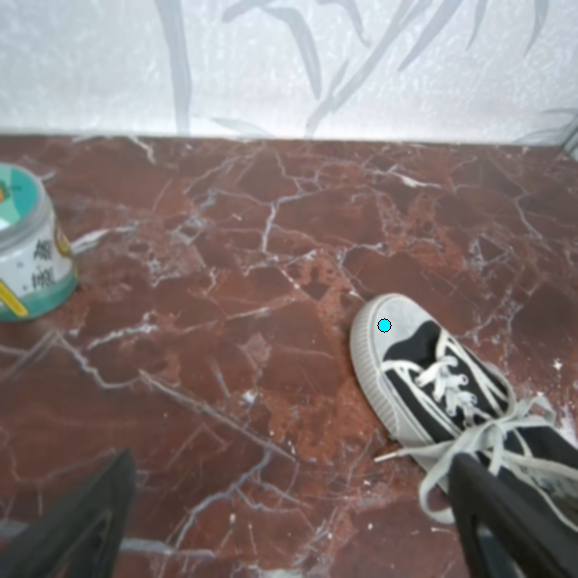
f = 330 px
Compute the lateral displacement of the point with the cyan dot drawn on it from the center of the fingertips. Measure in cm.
right 8.6 cm
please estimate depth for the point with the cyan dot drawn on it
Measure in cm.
28.6 cm
